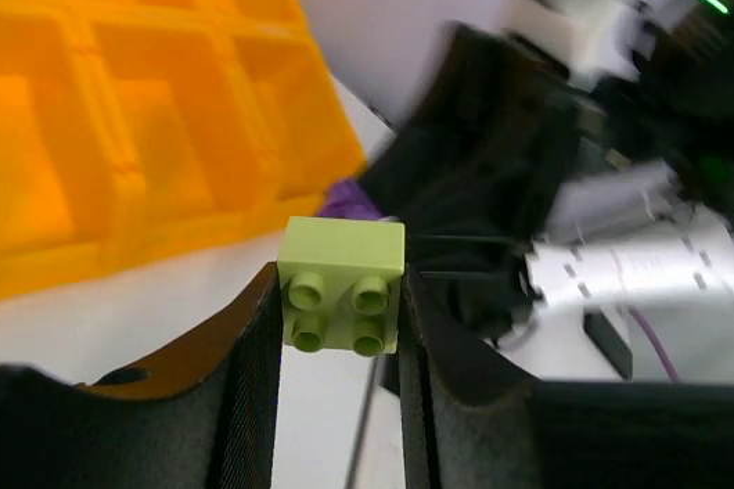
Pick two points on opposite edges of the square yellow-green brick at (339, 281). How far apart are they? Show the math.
True span ~ 3.4 cm
Opposite edges: (335, 348), (343, 220)
Span in pixels = sqrt((343 - 335)**2 + (348 - 220)**2) = 128 px
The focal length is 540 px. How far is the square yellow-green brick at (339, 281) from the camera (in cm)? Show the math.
Depth = focal length * true span / span in pixels = 540 * 3.4 / 128 = 14.3 cm
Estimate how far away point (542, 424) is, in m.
0.043
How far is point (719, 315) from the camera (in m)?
1.126
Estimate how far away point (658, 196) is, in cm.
77.1
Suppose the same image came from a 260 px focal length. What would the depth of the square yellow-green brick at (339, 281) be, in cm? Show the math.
Depth = focal length * true span / span in pixels = 260 * 3.4 / 128 = 6.9 cm
